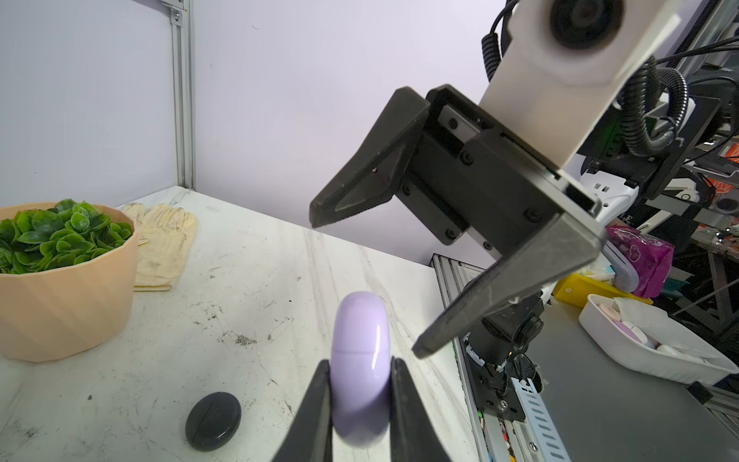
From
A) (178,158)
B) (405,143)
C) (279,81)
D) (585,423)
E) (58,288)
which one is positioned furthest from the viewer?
(178,158)

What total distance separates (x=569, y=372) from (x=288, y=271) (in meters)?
0.557

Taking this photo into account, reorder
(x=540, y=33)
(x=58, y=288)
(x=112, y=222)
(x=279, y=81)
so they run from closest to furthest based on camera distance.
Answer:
(x=540, y=33) < (x=58, y=288) < (x=112, y=222) < (x=279, y=81)

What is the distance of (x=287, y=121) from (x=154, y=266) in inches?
16.12

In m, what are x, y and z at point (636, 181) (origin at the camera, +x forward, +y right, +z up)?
(0.345, 0.364, 0.057)

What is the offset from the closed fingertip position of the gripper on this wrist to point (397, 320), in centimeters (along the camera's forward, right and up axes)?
(38.3, 6.5, -10.9)

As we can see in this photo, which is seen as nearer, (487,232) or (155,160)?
(487,232)

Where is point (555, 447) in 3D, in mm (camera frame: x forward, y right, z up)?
(350, 260, -277)

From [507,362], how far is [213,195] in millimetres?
799

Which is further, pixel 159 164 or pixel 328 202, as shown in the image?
pixel 159 164

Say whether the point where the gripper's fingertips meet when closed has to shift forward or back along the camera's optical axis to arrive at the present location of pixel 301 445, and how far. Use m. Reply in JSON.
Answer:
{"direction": "back", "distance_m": 0.035}

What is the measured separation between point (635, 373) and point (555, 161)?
0.686m

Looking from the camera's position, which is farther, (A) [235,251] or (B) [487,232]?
(A) [235,251]

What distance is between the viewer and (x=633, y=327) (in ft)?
1.920

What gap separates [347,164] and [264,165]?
25.20 inches

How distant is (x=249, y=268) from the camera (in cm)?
48.9

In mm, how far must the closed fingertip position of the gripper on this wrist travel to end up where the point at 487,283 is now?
59

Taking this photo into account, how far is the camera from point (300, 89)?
0.616 metres

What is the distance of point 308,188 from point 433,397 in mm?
532

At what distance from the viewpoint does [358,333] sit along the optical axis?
0.284 ft

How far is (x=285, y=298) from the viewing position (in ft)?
1.478

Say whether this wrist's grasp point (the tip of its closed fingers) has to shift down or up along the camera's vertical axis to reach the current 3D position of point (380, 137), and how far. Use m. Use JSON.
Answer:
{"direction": "up", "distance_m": 0.092}

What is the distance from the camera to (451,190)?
0.158m

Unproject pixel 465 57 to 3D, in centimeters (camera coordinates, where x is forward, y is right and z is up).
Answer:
(55.6, 22.1, 34.0)

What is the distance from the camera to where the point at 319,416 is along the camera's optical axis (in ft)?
0.221

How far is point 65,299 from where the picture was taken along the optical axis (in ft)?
0.814

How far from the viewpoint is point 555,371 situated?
0.474 meters
